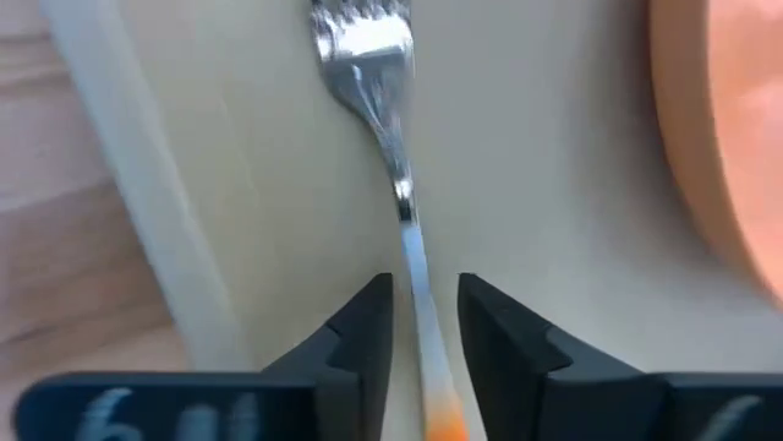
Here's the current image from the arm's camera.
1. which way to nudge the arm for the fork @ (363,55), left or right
Left
